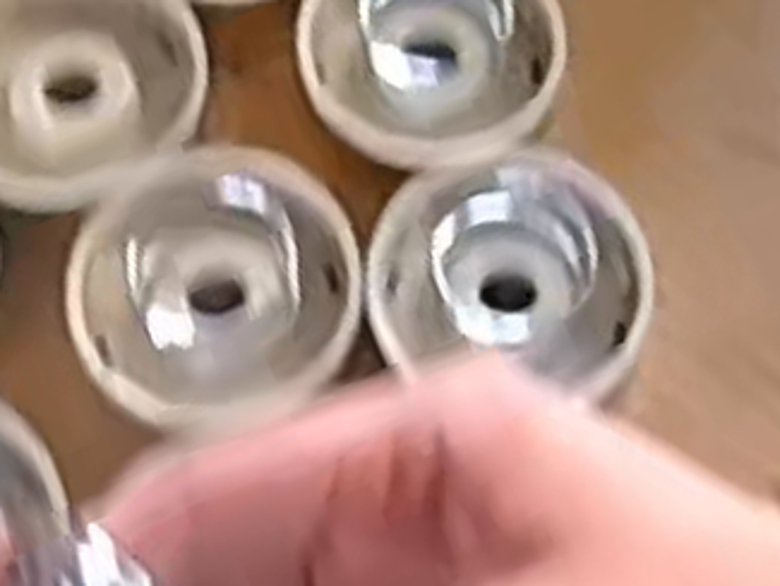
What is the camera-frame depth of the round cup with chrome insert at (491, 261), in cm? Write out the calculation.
Opposite edges: (364, 276), (654, 276)
Real size across the view ≈ 7.0 cm
Apparent size = 654 − 364 = 290 px
Focal length ≈ 1810 px
Depth = focal length × real size / apparent size = 1810 × 7.0 / 290 = 43.7 cm
